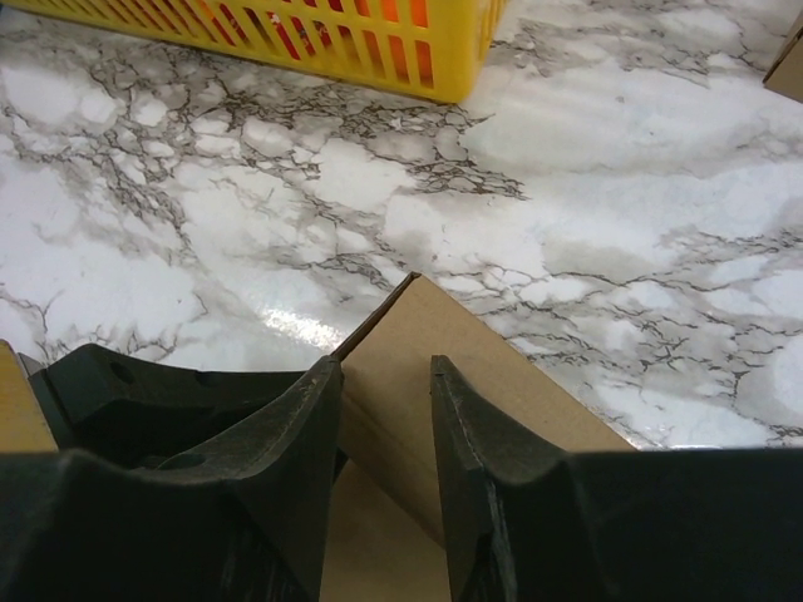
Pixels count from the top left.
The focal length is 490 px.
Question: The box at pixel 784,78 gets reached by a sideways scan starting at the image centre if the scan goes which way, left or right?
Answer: right

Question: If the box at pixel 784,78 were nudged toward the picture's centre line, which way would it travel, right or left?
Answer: left

